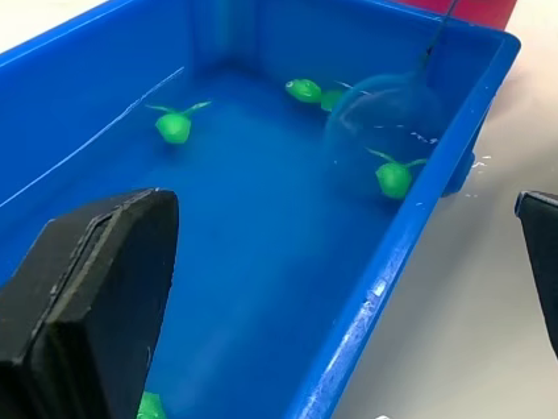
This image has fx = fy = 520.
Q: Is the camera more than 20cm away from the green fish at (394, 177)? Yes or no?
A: Yes
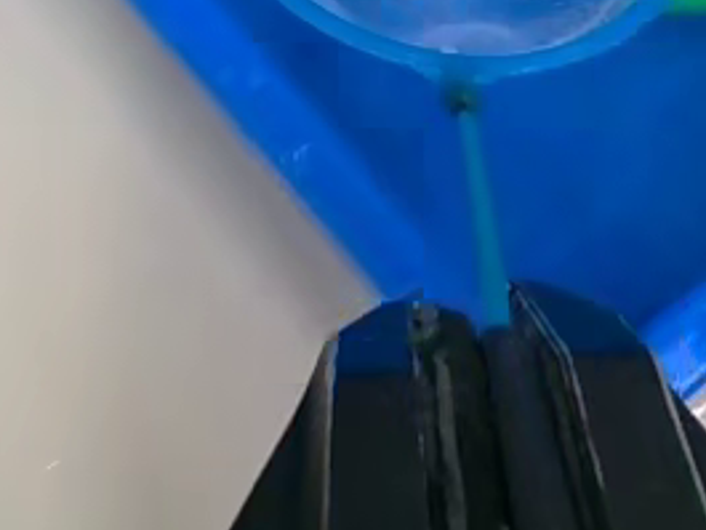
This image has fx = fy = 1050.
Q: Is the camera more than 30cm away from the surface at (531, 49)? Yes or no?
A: No
